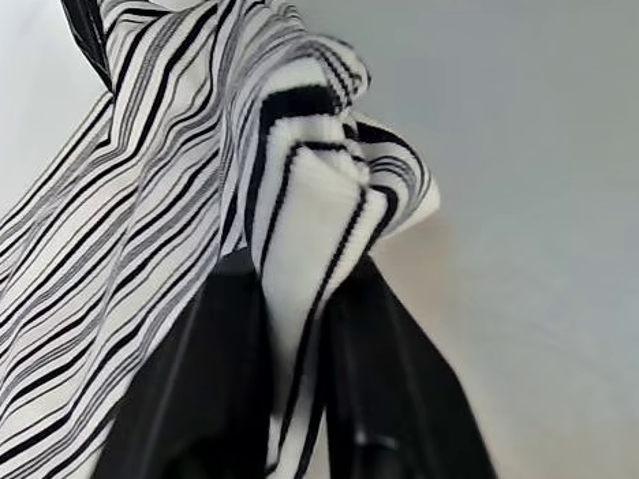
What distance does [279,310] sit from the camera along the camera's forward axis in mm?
66

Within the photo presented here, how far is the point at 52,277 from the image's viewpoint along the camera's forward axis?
0.191 m

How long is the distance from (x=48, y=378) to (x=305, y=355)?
0.482ft

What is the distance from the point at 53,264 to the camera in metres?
0.194

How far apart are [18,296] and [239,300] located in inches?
7.79

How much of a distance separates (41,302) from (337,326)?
0.597 ft

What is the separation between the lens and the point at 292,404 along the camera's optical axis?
0.071 meters

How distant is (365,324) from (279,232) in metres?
0.019

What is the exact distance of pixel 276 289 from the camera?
0.065 m

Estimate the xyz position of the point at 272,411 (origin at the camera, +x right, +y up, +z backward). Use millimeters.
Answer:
(-8, -28, -68)

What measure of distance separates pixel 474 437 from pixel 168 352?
4.4 cm

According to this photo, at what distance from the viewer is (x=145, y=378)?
59 mm

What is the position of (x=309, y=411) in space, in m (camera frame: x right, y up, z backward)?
(-0.002, -0.030, -0.072)

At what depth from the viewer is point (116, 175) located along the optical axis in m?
0.184

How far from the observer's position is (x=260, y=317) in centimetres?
6.4

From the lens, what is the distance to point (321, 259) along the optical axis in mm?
61

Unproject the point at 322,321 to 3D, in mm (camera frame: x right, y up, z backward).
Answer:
(1, -13, -66)
